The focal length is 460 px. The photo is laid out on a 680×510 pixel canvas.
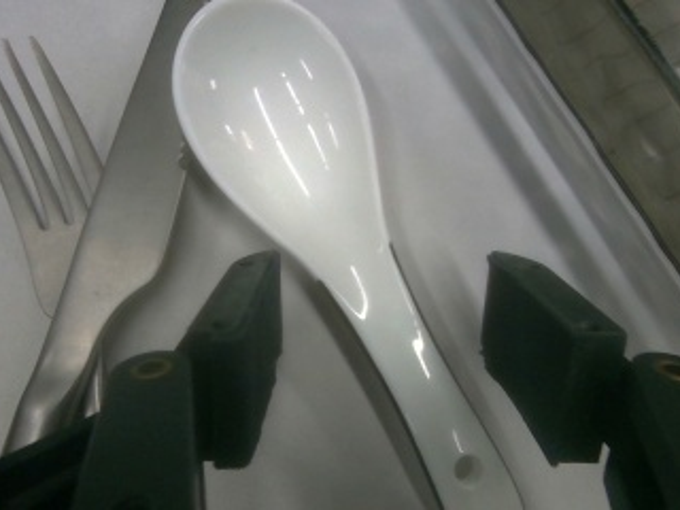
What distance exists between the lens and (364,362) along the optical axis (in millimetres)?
110

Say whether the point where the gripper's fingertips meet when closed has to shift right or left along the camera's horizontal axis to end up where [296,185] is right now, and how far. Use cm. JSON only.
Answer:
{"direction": "left", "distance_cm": 1.9}

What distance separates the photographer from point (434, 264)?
0.382 feet

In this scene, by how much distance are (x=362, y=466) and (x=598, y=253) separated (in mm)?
80

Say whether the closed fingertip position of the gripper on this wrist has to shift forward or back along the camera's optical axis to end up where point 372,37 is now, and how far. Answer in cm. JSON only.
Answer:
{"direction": "forward", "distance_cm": 1.8}

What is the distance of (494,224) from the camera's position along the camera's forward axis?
0.392 feet

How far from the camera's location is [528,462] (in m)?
0.107

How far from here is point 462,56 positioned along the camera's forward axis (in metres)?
0.130

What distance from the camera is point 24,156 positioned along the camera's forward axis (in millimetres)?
118

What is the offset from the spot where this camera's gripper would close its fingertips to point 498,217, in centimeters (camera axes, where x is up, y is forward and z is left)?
(1.6, 0.8, -3.2)

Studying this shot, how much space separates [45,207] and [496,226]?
0.114 metres

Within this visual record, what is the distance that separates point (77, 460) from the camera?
5.8 centimetres

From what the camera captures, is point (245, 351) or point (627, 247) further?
point (627, 247)

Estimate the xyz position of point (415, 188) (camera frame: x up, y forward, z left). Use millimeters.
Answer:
(17, 121, -20)

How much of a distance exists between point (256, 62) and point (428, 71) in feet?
0.162

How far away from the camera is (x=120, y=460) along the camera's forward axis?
0.160 ft

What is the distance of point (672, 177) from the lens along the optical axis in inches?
4.10

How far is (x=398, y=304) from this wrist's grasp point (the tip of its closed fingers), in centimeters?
1.0

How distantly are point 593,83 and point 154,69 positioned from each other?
10.8 cm

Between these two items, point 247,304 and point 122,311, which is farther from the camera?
point 122,311

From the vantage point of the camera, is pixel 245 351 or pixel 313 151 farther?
pixel 313 151

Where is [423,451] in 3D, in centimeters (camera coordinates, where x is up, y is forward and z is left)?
(-4.1, 9.7, -1.8)

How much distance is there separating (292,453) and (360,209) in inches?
2.30

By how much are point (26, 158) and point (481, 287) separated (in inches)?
4.73

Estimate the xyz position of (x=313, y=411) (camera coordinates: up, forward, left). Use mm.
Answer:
(-36, 107, 6)
